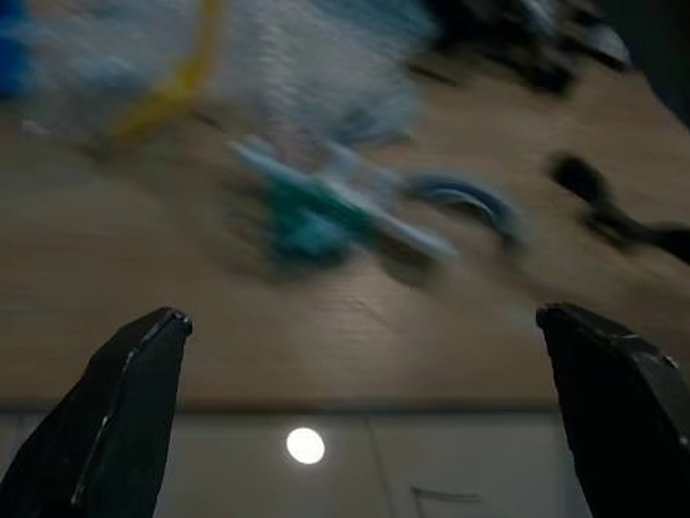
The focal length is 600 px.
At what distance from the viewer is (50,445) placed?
7.0 cm

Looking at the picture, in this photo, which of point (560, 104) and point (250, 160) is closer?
point (250, 160)

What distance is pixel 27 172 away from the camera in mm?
245

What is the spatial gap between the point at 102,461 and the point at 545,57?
0.438 meters

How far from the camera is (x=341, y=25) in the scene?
332 millimetres

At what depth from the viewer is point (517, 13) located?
0.438 metres

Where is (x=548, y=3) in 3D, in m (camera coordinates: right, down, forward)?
(0.152, -0.191, 0.450)

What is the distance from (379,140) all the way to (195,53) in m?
0.101

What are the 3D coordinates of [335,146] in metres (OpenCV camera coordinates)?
(-0.005, -0.056, 0.294)

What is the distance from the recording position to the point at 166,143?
0.891 feet

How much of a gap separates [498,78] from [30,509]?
390mm

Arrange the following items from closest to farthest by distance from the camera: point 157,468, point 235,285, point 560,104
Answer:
point 157,468
point 235,285
point 560,104

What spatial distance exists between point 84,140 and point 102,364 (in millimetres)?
202

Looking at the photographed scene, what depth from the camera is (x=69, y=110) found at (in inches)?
10.14

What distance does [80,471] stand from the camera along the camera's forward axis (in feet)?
0.220

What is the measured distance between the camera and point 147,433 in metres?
0.086

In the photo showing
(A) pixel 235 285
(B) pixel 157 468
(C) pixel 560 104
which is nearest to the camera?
(B) pixel 157 468

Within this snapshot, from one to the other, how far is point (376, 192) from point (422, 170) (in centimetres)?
3.7

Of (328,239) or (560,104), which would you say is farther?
(560,104)

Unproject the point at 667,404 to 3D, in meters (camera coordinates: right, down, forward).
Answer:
(0.040, 0.018, 0.076)

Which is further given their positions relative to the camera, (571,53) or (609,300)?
(571,53)

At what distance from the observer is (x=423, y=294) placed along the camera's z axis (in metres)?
0.254

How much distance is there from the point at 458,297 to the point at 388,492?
72.1cm
